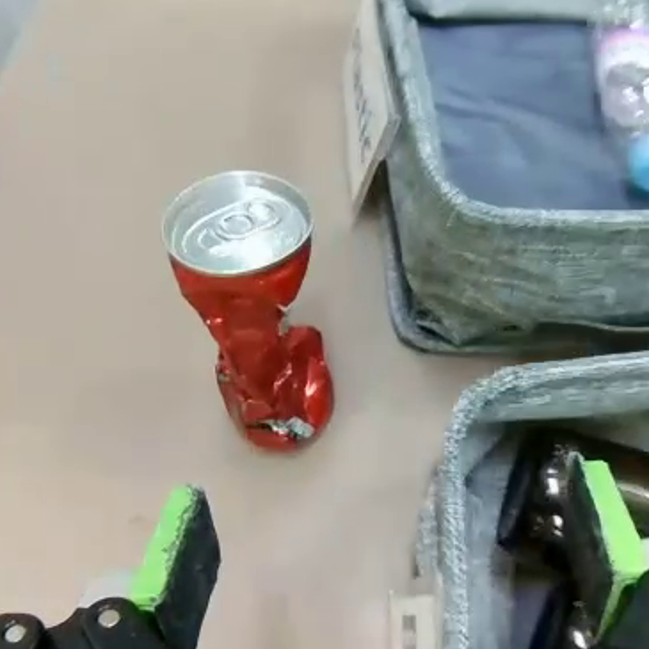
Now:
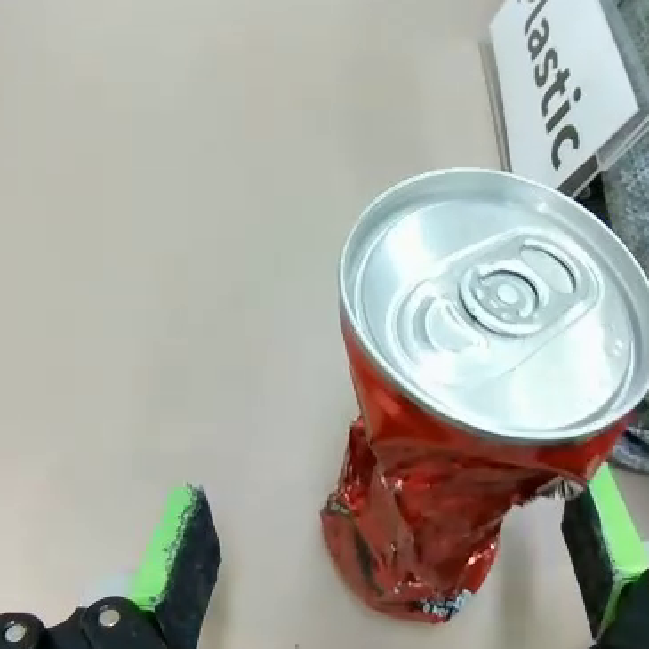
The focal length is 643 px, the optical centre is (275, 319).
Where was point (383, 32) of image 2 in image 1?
[269, 86]
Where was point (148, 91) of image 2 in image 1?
[111, 149]
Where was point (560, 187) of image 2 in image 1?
[365, 176]
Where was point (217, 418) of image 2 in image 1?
[162, 348]
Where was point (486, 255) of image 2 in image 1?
[224, 210]
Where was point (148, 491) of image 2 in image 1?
[122, 397]
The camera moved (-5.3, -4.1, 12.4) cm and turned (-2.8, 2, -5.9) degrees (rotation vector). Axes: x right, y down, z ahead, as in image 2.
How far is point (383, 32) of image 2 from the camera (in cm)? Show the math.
In image 1: (269, 86)
Lens distortion: too large to triangulate
Depth ≈ 28.7 cm
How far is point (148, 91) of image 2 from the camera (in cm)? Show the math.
In image 1: (111, 149)
Lens distortion: too large to triangulate
Depth ≈ 28.5 cm
